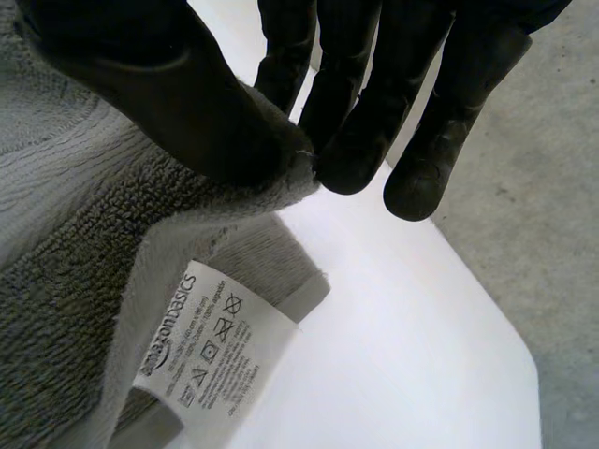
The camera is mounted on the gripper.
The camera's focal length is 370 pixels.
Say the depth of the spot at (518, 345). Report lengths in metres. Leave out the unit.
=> 0.539
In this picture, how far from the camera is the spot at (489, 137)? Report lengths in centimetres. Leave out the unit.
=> 51.4
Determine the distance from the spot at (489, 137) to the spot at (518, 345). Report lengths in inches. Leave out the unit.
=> 12.2
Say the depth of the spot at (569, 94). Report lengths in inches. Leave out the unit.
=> 17.9
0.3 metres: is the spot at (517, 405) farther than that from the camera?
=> yes
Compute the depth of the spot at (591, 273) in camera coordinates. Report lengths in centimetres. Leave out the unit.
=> 49.3
